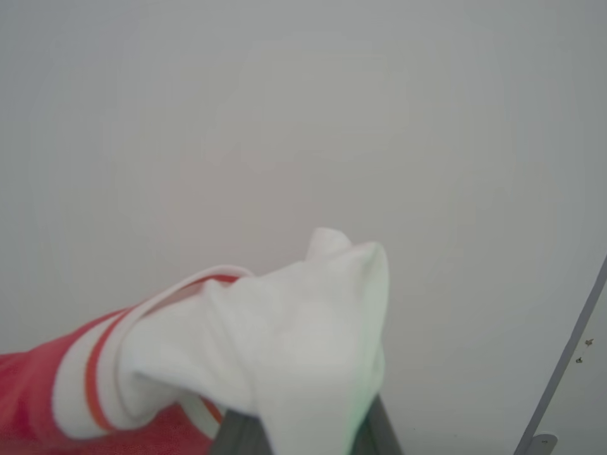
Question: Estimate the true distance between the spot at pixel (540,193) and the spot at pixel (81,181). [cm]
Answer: 58 cm

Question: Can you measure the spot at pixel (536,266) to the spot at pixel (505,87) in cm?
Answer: 22 cm

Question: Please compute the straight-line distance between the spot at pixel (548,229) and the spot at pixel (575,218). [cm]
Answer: 3 cm

